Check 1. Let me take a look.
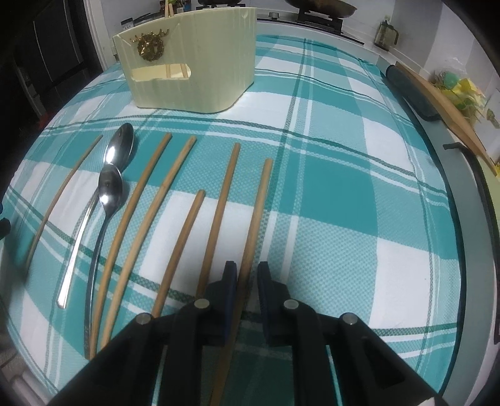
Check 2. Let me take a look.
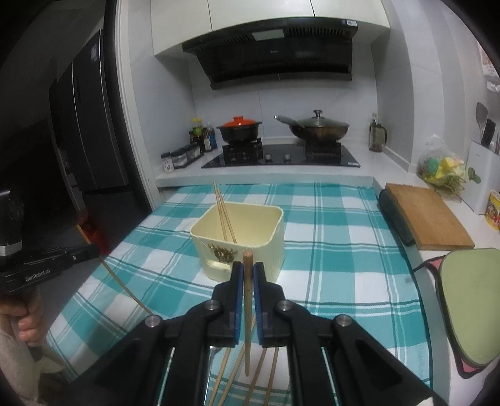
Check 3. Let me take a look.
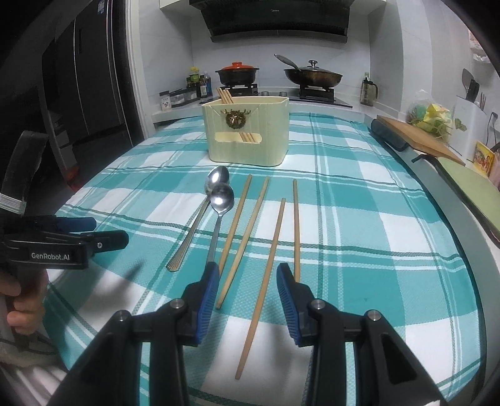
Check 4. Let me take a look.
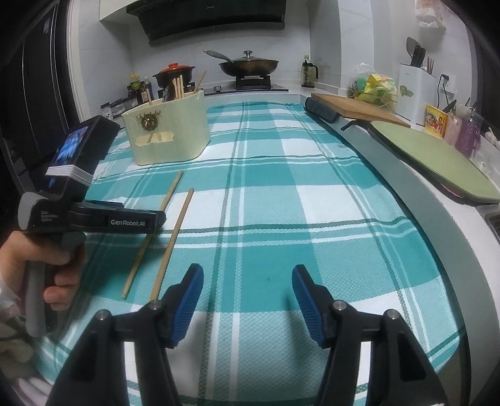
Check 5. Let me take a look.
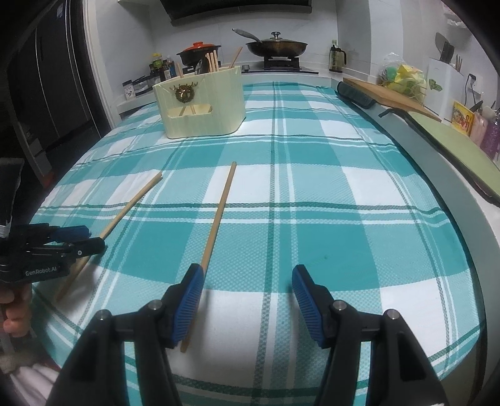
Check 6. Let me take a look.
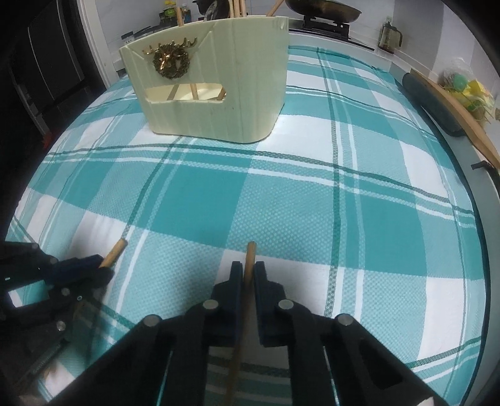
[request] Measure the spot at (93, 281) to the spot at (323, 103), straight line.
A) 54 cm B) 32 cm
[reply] B
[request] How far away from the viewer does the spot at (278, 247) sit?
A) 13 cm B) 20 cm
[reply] A
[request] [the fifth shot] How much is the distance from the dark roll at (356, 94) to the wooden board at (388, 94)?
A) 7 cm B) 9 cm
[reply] B
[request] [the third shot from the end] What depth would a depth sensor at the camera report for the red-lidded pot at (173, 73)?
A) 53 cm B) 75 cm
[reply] B
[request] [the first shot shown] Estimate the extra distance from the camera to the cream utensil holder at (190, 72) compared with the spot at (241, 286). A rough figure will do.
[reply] 3 cm
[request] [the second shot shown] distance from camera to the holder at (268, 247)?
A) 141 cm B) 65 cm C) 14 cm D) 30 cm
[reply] D
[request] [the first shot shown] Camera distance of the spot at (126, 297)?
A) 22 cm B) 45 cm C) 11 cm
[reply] C
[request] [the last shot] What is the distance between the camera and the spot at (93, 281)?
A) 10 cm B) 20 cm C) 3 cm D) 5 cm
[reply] A
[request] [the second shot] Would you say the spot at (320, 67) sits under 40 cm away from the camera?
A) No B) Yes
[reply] A
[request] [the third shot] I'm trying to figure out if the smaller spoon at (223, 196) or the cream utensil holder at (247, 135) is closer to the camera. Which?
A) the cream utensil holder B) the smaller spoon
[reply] B
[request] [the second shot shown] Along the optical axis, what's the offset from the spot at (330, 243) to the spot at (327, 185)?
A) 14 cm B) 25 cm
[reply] B
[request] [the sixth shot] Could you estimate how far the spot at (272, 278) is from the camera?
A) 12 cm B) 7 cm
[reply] A
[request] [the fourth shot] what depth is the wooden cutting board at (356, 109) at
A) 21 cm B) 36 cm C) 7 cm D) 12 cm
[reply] B
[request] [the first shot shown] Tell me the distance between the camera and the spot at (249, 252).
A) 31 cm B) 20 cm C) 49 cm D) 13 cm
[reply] D
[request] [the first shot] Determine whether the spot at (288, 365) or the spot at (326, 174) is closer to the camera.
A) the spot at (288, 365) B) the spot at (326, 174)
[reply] A
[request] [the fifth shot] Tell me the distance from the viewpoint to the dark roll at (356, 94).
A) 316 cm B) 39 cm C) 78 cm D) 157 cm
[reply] B
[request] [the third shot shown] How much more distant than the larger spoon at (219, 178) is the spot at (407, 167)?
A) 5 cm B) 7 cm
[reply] A
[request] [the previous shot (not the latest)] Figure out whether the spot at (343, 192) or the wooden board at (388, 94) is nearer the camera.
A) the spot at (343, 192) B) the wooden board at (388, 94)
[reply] A
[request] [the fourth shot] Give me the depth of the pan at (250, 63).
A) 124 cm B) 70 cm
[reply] B
